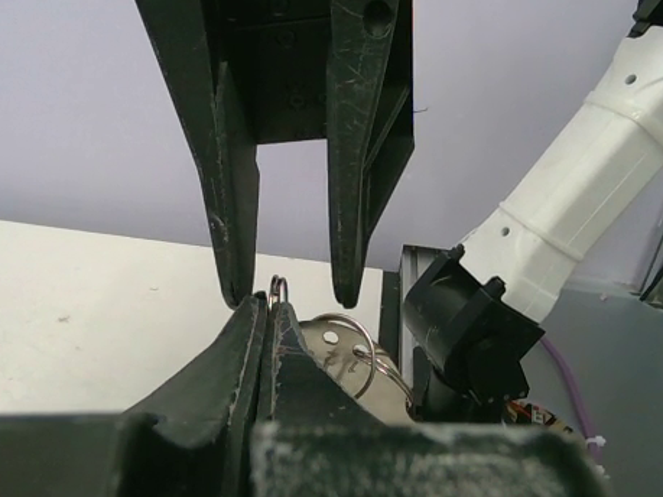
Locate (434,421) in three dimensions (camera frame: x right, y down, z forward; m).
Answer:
(0.080, 0.135, 0.451)

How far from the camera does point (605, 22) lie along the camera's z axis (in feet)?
2.000

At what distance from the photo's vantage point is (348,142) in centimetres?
16.0

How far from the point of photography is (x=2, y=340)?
521 millimetres

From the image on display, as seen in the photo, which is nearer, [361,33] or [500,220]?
[361,33]

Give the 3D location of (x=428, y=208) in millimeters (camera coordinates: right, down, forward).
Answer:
(120, -50, 724)

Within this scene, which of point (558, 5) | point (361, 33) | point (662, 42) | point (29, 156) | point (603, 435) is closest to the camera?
point (361, 33)

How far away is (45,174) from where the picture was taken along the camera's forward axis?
2.463ft

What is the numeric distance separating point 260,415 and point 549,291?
1.137 ft

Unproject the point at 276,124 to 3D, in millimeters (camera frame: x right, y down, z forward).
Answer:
(-20, -45, 206)

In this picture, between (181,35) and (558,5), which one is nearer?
(181,35)

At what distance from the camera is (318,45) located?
0.185 meters

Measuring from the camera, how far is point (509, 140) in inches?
26.62

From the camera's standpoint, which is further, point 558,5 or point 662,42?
point 558,5

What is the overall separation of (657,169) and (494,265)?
0.387 ft

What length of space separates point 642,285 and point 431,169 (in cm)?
28.3

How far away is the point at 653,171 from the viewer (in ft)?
1.238

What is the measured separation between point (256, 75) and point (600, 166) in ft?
0.868

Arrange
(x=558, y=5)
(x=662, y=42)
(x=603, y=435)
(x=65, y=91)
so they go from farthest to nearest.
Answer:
(x=65, y=91)
(x=558, y=5)
(x=603, y=435)
(x=662, y=42)

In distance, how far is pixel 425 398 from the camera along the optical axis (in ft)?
1.527

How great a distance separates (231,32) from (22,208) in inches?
28.75

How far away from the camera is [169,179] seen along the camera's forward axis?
736 millimetres

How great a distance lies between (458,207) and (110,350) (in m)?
0.440
